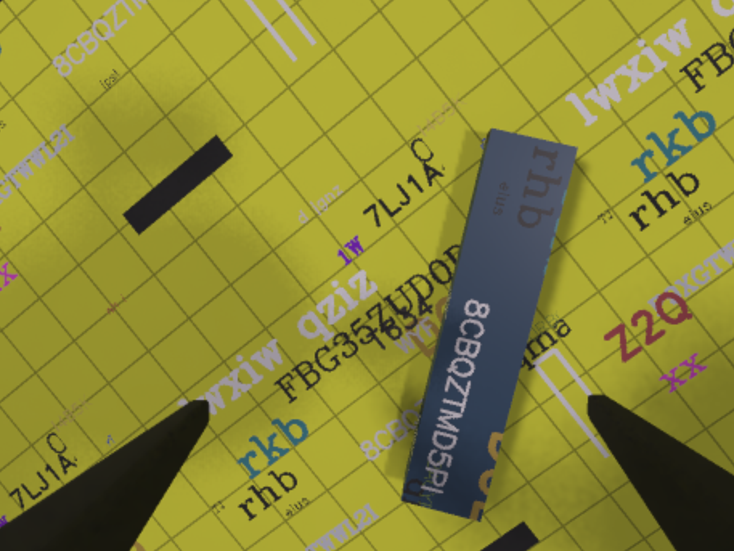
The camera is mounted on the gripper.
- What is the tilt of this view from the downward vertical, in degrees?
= 11
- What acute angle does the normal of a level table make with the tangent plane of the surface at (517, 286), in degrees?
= 90
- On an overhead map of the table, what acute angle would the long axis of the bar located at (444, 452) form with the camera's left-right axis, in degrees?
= 77
